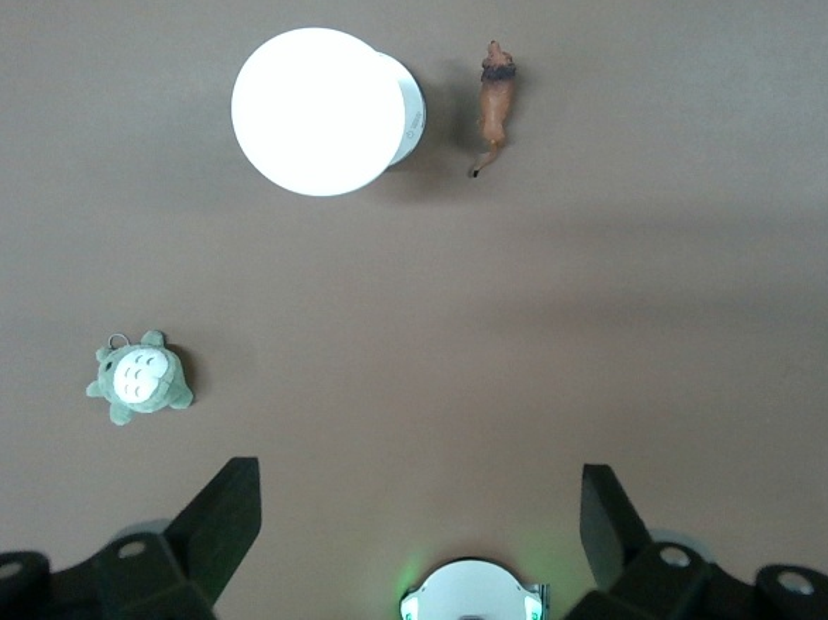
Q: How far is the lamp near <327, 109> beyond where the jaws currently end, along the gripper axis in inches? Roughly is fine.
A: 9 inches
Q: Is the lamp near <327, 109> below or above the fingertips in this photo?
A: above
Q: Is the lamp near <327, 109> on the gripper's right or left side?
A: left
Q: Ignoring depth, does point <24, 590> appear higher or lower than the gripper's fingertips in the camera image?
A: lower
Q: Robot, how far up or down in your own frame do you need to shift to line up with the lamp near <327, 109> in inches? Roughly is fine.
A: 6 inches up
